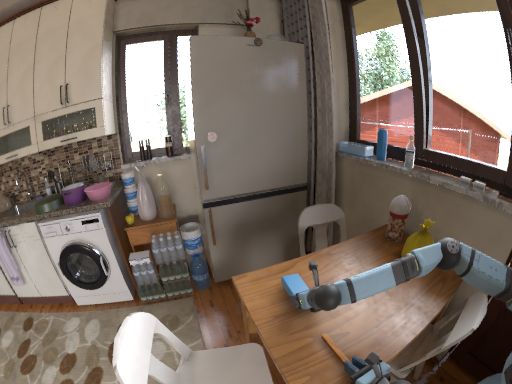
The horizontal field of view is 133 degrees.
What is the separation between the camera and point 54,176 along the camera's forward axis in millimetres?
1406

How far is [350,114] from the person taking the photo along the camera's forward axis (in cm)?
156.9

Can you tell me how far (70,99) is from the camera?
1.190 m

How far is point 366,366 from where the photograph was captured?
0.381 metres

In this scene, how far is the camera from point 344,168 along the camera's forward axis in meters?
1.549

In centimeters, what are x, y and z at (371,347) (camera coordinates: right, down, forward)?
(34.8, 46.9, 48.7)

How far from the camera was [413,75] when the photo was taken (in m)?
0.888

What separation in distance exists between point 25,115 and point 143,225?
147.5cm

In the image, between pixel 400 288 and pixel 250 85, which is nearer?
pixel 400 288

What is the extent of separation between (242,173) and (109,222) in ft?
3.633

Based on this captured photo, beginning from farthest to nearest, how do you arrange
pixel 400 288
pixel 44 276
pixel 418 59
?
pixel 44 276 > pixel 418 59 > pixel 400 288

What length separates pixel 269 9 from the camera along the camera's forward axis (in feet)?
5.731

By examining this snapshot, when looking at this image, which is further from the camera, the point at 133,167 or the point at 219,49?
the point at 133,167

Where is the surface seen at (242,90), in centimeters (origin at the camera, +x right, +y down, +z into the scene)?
(-9.2, -69.5, 140.5)

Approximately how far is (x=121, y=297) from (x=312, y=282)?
1.627 m

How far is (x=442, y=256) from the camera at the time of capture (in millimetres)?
452

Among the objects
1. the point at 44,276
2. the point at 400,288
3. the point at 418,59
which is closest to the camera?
the point at 400,288

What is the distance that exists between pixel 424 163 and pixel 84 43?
256.4 cm

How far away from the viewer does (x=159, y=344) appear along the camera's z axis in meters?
1.170

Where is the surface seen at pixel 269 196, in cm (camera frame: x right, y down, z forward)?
(10.5, 3.5, 172.2)

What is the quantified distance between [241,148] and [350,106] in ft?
3.032

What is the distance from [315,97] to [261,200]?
3.193 feet
